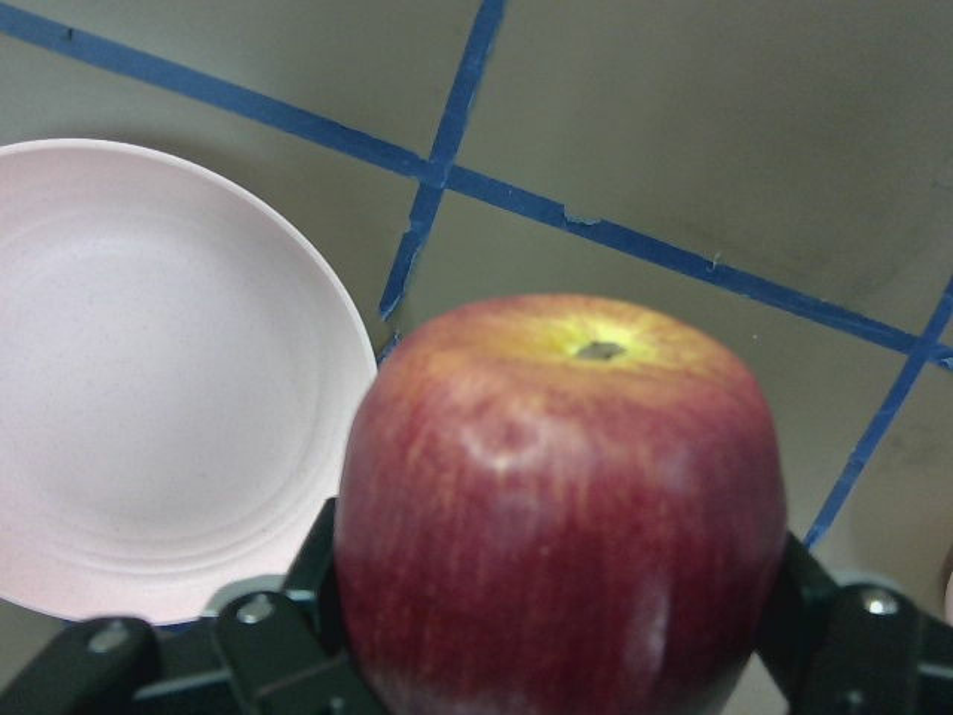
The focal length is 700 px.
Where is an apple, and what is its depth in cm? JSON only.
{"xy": [560, 528], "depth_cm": 9.5}
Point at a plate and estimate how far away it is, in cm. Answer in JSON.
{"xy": [186, 358], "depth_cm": 28.7}
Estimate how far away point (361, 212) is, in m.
0.28
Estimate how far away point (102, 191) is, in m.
0.26
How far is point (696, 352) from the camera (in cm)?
12.5
